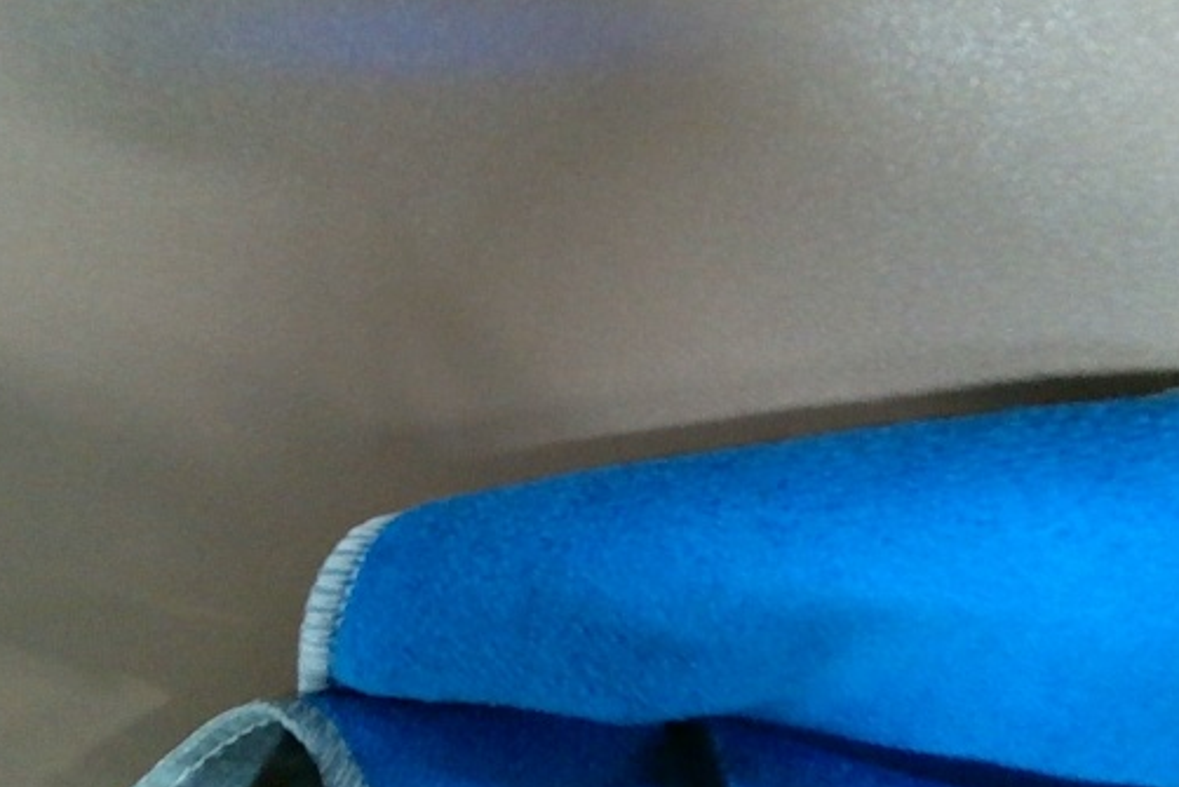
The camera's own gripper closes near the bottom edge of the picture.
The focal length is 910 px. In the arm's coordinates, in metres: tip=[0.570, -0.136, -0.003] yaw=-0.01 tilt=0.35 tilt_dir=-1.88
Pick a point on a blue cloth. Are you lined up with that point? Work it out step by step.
Blue cloth: at (1004, 637)
Spot straight below the gripper: (497, 759)
Gap right in the picture ~ 0.074 m
Gap up in the picture ~ 0.047 m
Picture right, in the arm's axes = (cos(yaw), sin(yaw)) = (cos(-0.01), sin(-0.01)) = (1.000, -0.010)
Picture up, in the arm's axes = (-sin(yaw), cos(yaw)) = (0.010, 1.000)
Move = gap right * picture right + gap up * picture up = 0.074 * (1.000, -0.010) + 0.047 * (0.010, 1.000) = (0.074, 0.046) m
Goal = tip + move = (0.570, -0.136) + (0.074, 0.046) = (0.644, -0.090) m
Distance to move = sqrt(0.074**2 + 0.046**2) = 0.087 m
Lined up (within 0.02 m)? 0.087 >= 0.02, so no
